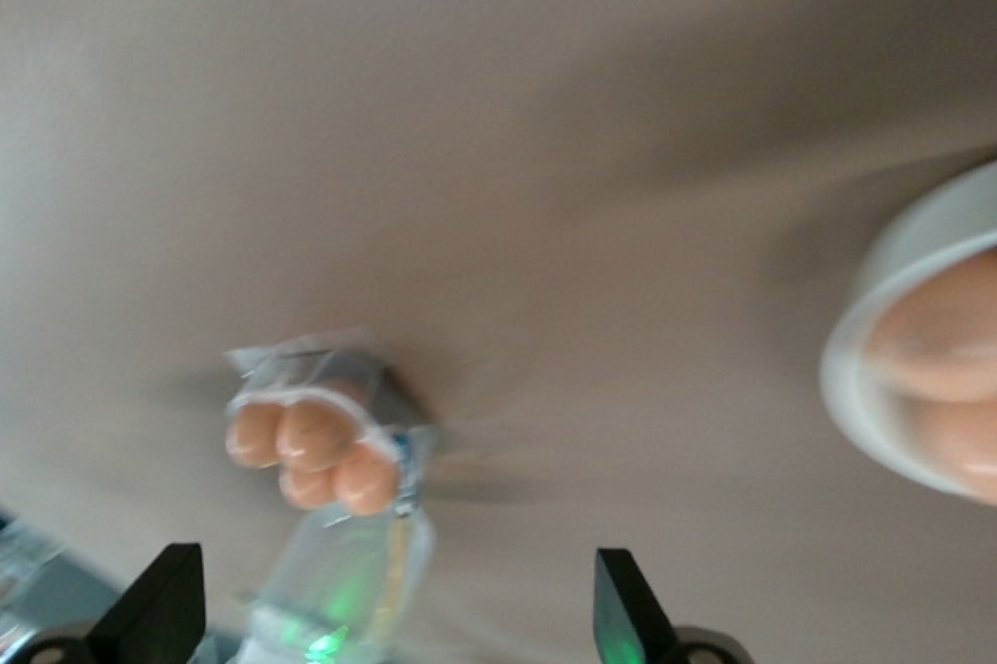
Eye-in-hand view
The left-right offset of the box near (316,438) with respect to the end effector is two inches left.
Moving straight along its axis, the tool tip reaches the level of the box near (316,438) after eight inches.
